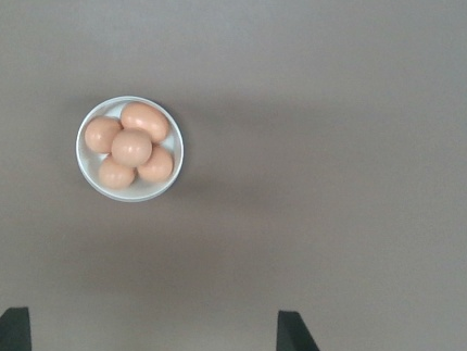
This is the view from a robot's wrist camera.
Is the gripper situated to the left of the bowl located at x=142, y=191? Reply YES or NO.
NO

Right or left? Which way must the tan egg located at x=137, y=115 be moved for it to appear horizontally centred in the photo?
right

Judging by the image, which way, down or up, should the tan egg go to reach the bowl located at x=142, y=191?
down

